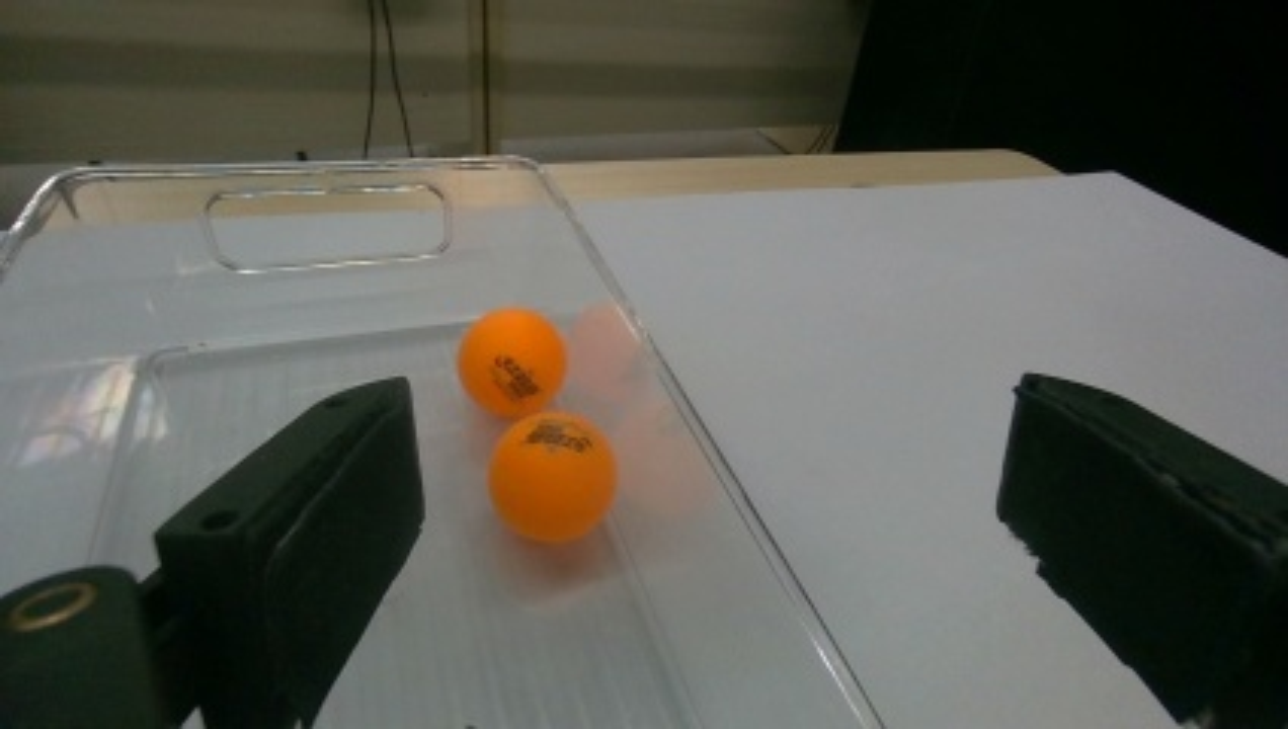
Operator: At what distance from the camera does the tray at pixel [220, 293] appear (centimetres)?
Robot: 29.2 centimetres
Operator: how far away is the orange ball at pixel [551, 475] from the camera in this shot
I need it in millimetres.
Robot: 191 millimetres
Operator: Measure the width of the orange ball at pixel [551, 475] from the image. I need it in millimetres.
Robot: 37 millimetres
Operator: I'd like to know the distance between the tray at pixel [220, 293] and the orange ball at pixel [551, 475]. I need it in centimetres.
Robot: 20.1 centimetres
